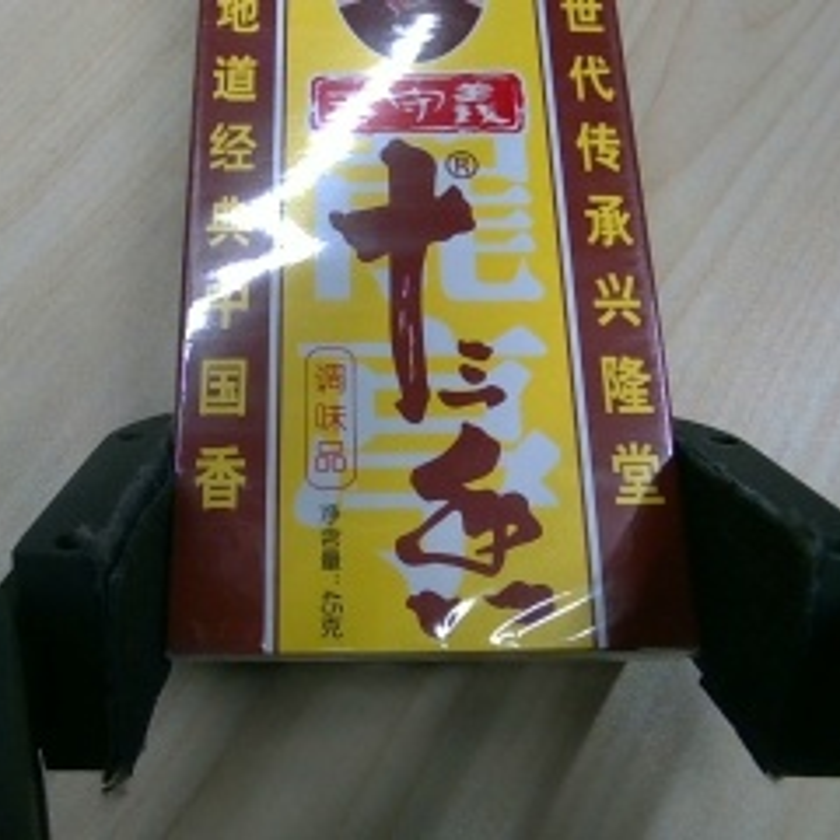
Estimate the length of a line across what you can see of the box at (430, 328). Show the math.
True size ≈ 5.2 cm
Opposite edges: (183, 328), (656, 328)
Apparent size = 656 − 183 = 473 px
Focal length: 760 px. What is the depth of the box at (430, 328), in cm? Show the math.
Depth = focal length × true size ÷ apparent size = 760 × 5.2 ÷ 473 = 8.4 cm
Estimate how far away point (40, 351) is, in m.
0.117
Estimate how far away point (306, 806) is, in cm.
10.0
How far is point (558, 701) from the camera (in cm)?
10.3
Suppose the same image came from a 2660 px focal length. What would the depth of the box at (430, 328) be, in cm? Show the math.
Depth = focal length × true size ÷ apparent size = 2660 × 5.2 ÷ 473 = 29.2 cm
